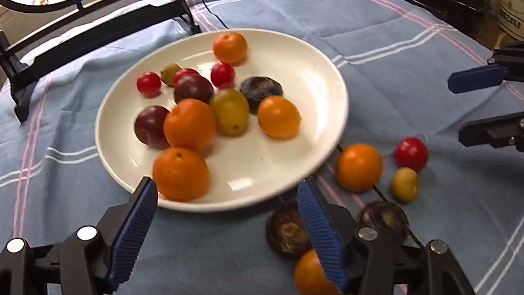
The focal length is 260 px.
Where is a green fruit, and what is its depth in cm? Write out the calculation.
Location: (229, 106)
Endpoints: (223, 89), (240, 135)
Apparent span = √((240 - 223)² + (135 - 89)²) = 49 px
Real span ≈ 4.4 cm
Distance = focal length · real span / apparent span = 260 · 4.4 / 49 = 23.3 cm
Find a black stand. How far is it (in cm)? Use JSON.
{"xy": [23, 77], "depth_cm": 37.2}
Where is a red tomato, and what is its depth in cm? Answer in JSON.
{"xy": [411, 154], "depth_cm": 17.5}
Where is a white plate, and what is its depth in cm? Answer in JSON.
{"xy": [253, 167], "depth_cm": 21.7}
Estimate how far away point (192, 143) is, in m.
0.209
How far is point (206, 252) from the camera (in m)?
0.173
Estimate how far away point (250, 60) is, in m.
0.330
